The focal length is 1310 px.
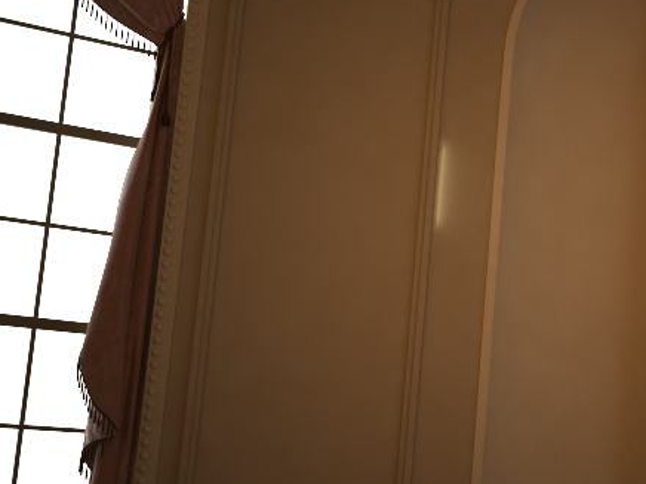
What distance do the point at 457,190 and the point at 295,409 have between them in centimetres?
84

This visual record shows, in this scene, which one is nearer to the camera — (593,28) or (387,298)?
(387,298)

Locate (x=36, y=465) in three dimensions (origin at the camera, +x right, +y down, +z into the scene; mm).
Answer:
(-869, 687, 4212)

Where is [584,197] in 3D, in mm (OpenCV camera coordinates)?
(885, -151, 4393)

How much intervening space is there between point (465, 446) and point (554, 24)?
145cm

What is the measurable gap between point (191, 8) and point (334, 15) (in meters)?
0.45

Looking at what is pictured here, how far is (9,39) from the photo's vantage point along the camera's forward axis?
14.1ft

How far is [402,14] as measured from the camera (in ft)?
13.9

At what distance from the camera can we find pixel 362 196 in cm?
417

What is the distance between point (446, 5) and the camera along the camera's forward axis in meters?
4.21

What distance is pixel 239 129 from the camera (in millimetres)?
4227

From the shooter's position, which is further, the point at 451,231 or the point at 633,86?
the point at 633,86

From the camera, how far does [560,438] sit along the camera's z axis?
4272 mm

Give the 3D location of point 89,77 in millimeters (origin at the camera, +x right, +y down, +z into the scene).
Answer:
(-745, -533, 4394)

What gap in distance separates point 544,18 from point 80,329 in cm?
180

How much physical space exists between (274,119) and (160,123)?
1.15ft

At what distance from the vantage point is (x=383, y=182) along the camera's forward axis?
13.7 feet

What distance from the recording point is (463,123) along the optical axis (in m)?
4.16

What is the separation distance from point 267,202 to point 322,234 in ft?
0.66

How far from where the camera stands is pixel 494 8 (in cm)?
420
